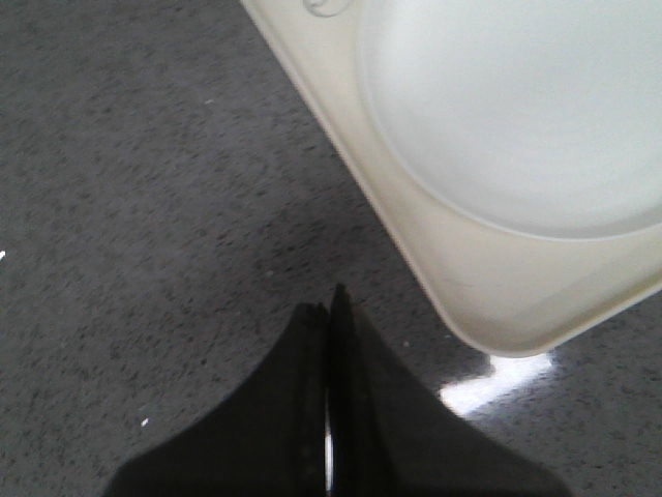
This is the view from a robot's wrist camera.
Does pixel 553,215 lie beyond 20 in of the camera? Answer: Nope
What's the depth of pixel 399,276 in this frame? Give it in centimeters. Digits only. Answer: 25.5
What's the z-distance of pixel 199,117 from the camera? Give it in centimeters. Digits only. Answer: 28.3
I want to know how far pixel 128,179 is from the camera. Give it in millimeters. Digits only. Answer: 283
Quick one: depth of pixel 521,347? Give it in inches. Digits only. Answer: 9.3
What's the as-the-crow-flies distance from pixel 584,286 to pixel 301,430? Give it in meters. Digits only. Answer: 0.212
